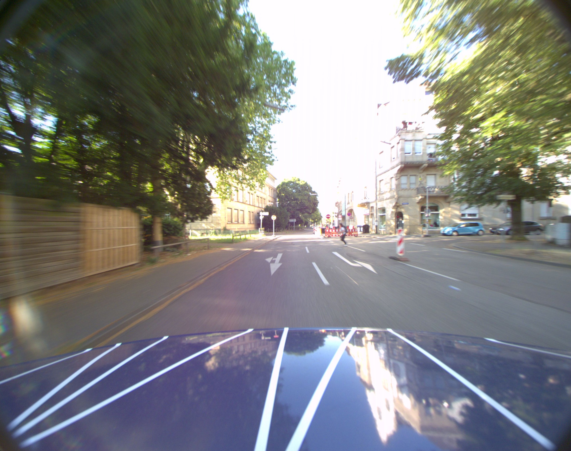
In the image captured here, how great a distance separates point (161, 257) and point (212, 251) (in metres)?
3.42

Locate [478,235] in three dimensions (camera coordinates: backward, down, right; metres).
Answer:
(-20.75, 0.79, 19.90)

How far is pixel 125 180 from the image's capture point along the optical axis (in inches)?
249

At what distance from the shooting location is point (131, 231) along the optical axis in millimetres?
6354

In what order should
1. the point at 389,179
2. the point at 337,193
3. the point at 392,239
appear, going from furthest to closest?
1. the point at 337,193
2. the point at 389,179
3. the point at 392,239

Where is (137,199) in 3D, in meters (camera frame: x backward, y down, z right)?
(-6.59, -0.92, -4.92)

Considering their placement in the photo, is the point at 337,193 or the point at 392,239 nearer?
the point at 392,239

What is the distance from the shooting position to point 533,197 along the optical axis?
12529mm

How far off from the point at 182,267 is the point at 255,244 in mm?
9323

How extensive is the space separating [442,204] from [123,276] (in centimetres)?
3009

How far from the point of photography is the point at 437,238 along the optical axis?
20954mm

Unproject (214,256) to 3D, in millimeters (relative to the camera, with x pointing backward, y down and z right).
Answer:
(-10329, 1481, -3733)

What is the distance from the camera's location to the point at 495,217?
23.6m

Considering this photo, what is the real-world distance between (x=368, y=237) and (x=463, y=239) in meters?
8.85

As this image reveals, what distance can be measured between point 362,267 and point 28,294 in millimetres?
8939

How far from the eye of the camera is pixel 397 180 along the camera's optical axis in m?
24.4

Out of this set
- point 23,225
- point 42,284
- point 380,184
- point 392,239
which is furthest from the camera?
point 380,184

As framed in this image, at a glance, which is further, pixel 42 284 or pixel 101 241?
pixel 101 241

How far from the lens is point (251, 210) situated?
43424mm

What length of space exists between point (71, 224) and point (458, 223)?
31.9 m

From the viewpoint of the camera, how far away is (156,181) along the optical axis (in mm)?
8274

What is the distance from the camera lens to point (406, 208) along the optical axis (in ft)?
80.1

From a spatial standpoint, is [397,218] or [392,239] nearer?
[392,239]
